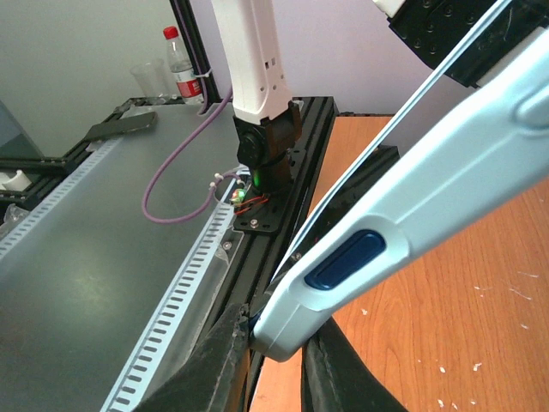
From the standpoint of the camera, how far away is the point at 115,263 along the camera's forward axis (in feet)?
1.624

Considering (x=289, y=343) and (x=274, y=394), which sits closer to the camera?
(x=289, y=343)

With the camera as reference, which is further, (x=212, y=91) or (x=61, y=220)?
(x=212, y=91)

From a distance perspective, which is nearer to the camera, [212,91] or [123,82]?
[212,91]

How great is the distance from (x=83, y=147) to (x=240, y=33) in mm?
605

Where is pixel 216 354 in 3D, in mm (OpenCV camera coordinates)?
(-11, 29, 66)

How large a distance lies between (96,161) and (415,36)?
69.6cm

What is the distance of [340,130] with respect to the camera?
0.642 metres

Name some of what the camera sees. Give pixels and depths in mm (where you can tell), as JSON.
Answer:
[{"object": "case", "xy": [430, 193], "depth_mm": 50}, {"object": "slotted white cable duct", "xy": [180, 300]}, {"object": "cup", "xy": [147, 81], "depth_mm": 842}, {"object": "bottle", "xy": [180, 64], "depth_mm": 774}]

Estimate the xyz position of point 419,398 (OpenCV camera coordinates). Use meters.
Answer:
(0.134, 0.179, 0.306)

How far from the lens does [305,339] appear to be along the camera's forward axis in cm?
7.9

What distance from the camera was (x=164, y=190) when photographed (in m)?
0.602

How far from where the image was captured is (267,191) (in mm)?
517

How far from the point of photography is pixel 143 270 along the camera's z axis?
475 mm

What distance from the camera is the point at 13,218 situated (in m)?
0.629

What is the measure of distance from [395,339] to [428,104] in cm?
50.5

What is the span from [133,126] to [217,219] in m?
0.414

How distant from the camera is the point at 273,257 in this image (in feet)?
1.483
